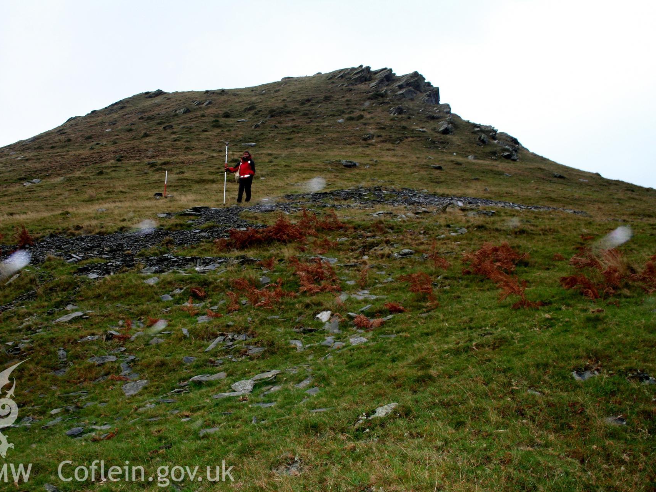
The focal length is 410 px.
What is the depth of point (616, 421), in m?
6.074
